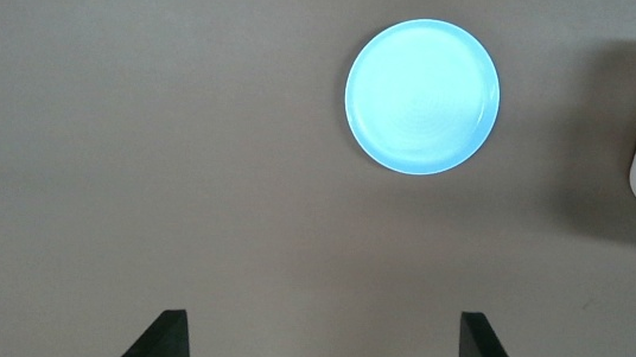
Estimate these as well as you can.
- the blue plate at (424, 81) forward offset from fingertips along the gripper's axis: 41 cm
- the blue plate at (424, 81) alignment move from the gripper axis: right: 10 cm; up: 13 cm
